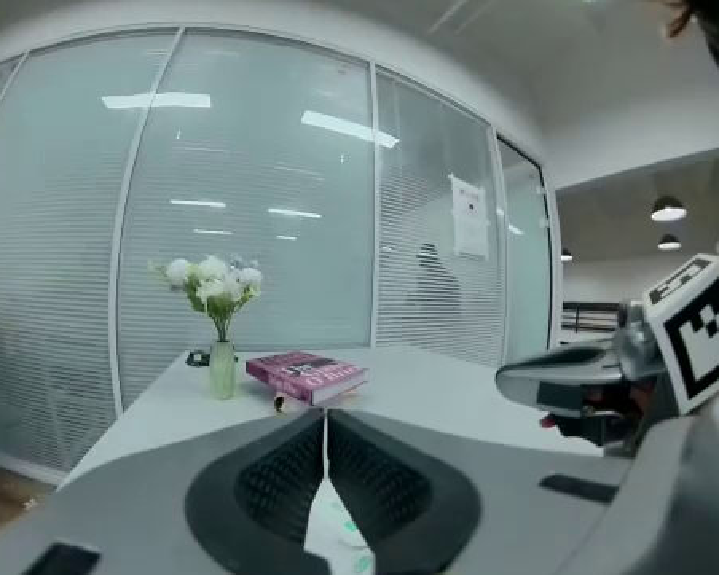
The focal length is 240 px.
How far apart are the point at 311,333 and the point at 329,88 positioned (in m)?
1.263

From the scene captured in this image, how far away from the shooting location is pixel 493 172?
165.7cm

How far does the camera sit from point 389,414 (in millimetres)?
447

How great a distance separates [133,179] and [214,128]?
40.8 cm

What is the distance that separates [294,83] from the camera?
0.978 m

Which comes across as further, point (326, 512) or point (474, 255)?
point (474, 255)

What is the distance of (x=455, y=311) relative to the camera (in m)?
1.374

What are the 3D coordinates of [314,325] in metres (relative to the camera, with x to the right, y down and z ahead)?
(-0.188, 0.164, 0.999)

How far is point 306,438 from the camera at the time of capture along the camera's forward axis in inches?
3.38

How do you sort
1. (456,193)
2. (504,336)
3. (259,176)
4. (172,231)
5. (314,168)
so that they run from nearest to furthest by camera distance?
1. (172,231)
2. (259,176)
3. (314,168)
4. (456,193)
5. (504,336)

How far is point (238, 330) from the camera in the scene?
2.810ft

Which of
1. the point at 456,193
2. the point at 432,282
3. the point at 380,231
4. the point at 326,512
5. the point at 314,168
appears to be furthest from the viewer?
the point at 456,193

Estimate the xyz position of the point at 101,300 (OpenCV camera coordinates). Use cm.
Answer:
(-97.2, 4.5, 60.8)

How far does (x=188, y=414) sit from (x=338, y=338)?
736 millimetres

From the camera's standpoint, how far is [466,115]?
1.570 metres

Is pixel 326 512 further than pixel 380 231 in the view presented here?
No

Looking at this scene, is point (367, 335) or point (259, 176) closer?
point (259, 176)

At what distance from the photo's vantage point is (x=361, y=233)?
110.8 centimetres

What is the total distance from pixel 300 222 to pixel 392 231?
18.18 inches

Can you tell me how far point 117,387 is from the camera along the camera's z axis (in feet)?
2.010

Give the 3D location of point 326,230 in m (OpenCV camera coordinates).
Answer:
(-0.144, -0.253, 1.032)

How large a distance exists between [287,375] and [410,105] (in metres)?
1.638

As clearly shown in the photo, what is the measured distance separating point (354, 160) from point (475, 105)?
1.411 m
